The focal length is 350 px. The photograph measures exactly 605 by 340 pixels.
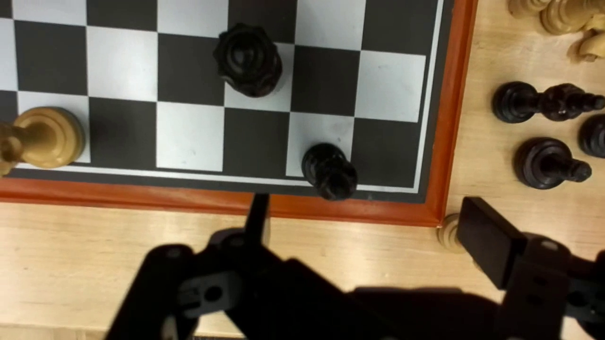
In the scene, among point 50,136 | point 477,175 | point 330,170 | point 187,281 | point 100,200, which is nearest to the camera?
point 187,281

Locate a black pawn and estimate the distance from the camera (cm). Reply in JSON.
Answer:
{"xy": [330, 171], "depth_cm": 17.3}

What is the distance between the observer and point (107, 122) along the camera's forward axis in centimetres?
20.9

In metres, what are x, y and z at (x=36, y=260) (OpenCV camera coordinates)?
(-0.187, 0.063, 0.243)

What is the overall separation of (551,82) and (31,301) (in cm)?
39.6

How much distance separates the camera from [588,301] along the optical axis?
0.367 ft

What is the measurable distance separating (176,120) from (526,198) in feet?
0.811

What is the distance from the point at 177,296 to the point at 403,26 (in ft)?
0.629

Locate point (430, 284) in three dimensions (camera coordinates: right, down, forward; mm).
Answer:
(95, 85, 259)

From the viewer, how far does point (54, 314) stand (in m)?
0.252

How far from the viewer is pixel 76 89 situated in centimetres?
20.5

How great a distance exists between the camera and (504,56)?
0.760 ft

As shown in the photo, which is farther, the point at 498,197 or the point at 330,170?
the point at 498,197

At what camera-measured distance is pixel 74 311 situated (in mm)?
252

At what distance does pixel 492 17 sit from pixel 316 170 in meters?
0.158

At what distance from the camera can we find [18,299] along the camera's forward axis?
0.813 feet

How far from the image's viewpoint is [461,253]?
0.254 meters

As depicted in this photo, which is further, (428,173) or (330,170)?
(428,173)
